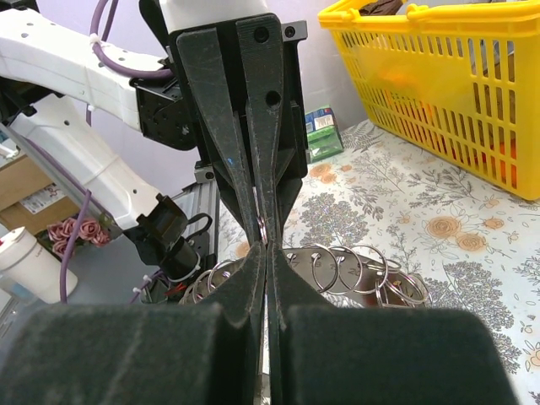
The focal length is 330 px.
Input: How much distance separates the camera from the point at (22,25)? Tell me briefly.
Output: The point at (22,25) sits 0.334 m from the camera.
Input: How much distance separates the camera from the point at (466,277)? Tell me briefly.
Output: The point at (466,277) sits 0.363 m from the camera.
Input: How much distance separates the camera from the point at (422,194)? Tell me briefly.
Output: The point at (422,194) sits 0.488 m from the camera.
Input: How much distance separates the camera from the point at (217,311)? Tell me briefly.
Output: The point at (217,311) sits 0.036 m from the camera.
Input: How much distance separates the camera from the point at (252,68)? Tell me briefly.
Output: The point at (252,68) sits 0.169 m from the camera.
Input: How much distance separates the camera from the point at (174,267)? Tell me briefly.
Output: The point at (174,267) sits 0.538 m from the camera.
